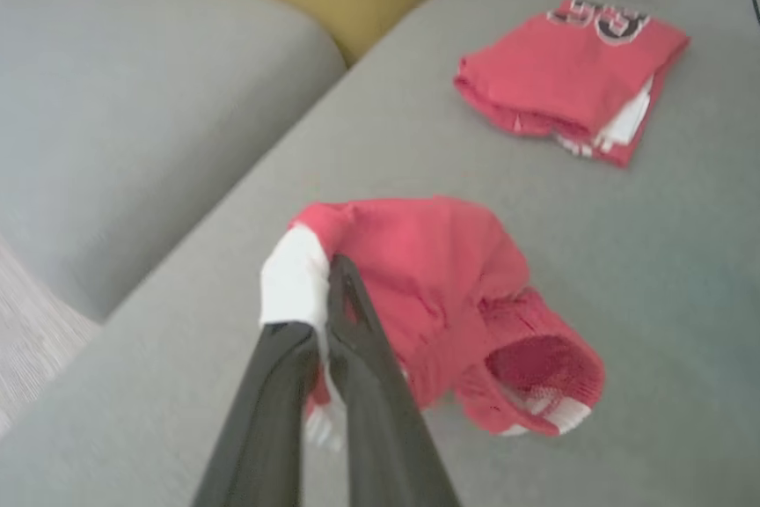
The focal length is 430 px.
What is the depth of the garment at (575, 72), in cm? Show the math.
Physical size ≈ 16.9 cm
Opposite edges: (491, 46), (658, 98)
Apparent size = √((658 - 491)² + (98 - 46)²) = 175 px
Depth = focal length · physical size / apparent size = 430 · 16.9 / 175 = 41.5 cm
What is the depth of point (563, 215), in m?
0.365
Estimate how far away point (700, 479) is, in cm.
26.9
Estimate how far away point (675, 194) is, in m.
0.361
